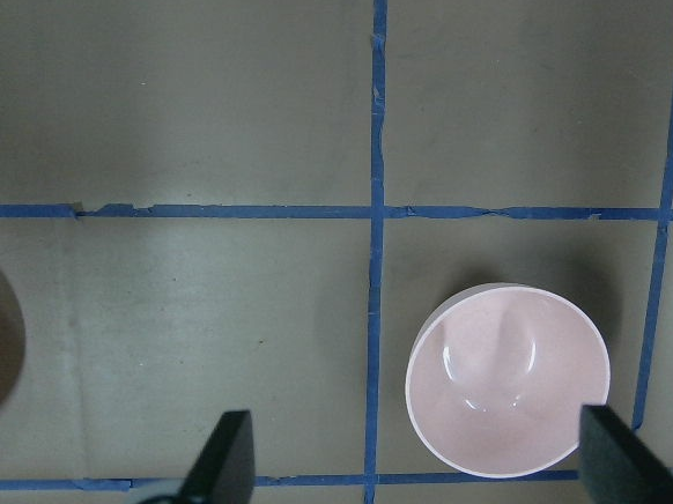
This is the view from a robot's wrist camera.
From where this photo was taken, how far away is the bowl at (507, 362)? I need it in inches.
17.7 inches

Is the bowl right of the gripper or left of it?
right

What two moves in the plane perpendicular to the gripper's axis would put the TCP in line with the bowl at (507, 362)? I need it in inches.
right by 3.9 inches, down by 3.3 inches

